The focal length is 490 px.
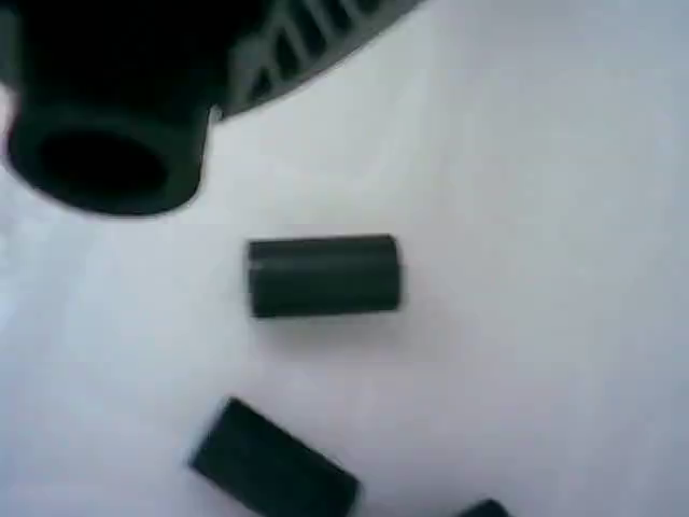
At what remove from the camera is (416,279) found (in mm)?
261

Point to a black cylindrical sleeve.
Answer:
(109,152)
